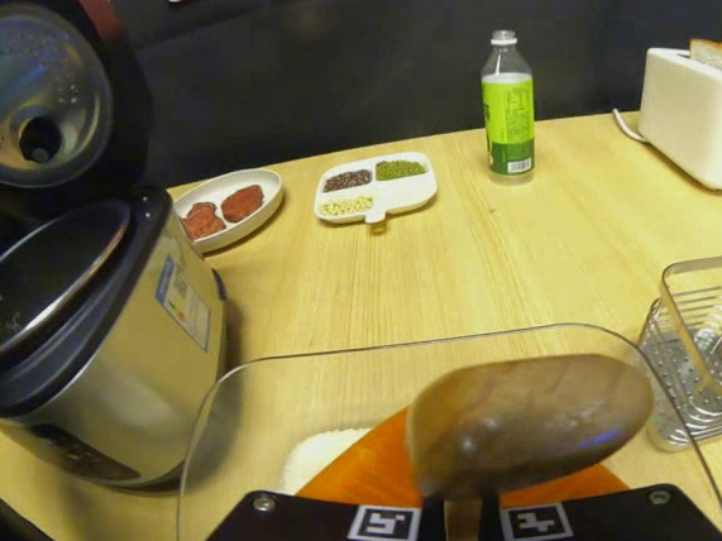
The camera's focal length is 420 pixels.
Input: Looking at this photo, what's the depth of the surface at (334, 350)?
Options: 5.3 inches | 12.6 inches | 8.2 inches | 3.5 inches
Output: 12.6 inches
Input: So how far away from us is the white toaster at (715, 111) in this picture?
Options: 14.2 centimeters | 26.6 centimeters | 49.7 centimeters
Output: 26.6 centimeters
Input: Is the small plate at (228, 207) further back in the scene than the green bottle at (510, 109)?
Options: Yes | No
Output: Yes
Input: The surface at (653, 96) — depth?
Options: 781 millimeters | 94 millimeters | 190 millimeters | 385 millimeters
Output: 385 millimeters
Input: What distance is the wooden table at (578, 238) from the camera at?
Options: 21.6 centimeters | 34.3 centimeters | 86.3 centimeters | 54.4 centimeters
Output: 34.3 centimeters
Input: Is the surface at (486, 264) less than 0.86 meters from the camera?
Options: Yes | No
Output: Yes
